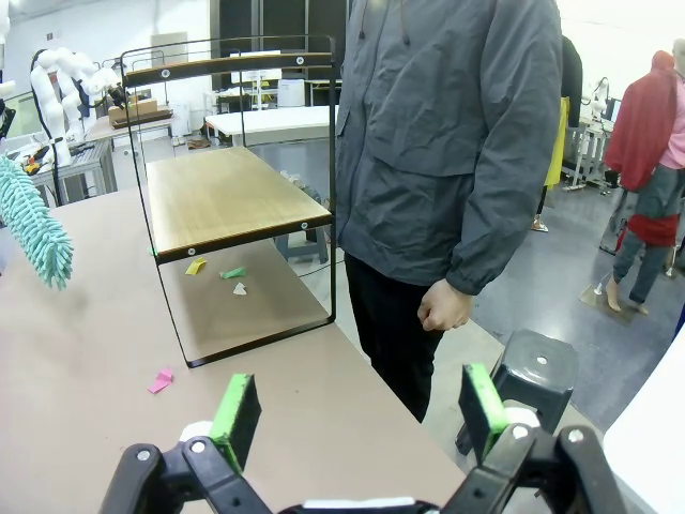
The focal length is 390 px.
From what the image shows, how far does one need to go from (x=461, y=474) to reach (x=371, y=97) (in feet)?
1.797

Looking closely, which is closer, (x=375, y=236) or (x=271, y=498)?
(x=271, y=498)

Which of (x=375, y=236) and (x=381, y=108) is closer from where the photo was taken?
(x=381, y=108)

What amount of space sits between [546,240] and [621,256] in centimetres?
89.3

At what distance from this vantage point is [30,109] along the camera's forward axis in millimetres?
2257

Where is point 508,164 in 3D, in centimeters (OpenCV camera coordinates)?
(21.5, -13.2, 45.9)

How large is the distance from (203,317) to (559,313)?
1886mm

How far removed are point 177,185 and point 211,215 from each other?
145mm

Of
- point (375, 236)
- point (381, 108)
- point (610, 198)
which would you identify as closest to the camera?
point (381, 108)

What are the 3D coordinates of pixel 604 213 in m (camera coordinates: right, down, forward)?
(2.569, -0.515, 3.176)

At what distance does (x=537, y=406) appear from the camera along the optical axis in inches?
38.88

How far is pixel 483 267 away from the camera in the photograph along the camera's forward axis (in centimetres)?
51.2

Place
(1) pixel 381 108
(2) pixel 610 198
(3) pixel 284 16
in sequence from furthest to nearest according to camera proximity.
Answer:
(3) pixel 284 16 > (2) pixel 610 198 > (1) pixel 381 108

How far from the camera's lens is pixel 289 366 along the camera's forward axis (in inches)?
18.08

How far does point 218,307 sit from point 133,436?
9.58 inches

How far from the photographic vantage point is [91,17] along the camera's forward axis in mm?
4569

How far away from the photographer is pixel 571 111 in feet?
6.876

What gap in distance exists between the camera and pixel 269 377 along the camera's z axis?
1.447ft

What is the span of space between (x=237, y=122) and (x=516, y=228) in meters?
1.771

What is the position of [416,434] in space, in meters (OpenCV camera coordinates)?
(0.078, 0.177, 0.376)

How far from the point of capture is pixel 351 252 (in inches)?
28.90

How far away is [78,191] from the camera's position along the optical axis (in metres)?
2.390

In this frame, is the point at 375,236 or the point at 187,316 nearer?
the point at 187,316
